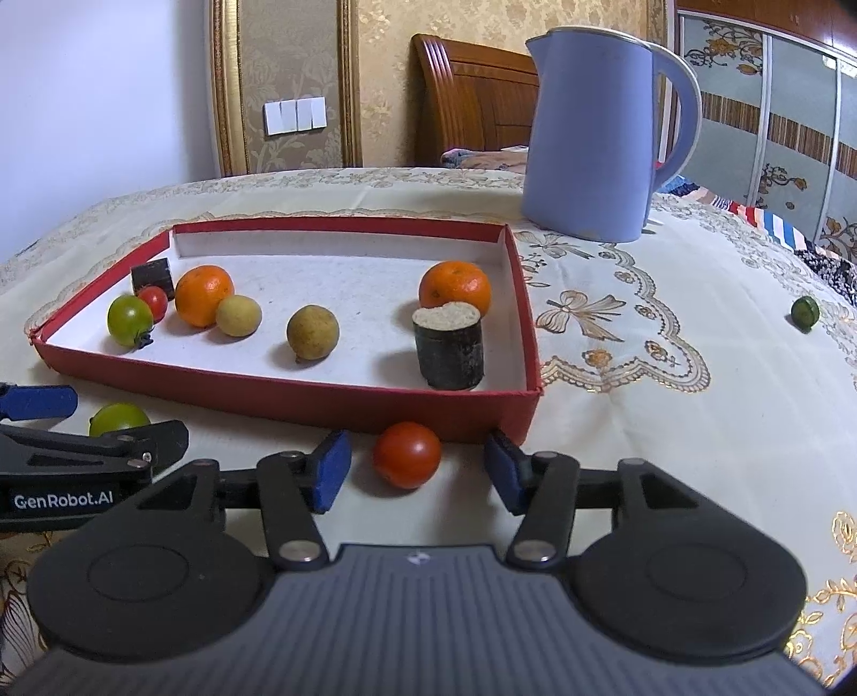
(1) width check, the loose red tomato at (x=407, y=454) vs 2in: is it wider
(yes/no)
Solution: No.
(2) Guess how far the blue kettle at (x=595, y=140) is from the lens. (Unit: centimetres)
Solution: 33.9
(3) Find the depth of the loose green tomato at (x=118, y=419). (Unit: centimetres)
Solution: 14.2
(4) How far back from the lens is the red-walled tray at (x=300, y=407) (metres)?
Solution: 0.167
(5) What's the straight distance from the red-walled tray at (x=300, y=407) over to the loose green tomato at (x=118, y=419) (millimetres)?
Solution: 89
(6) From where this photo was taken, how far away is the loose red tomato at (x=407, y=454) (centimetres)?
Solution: 13.7
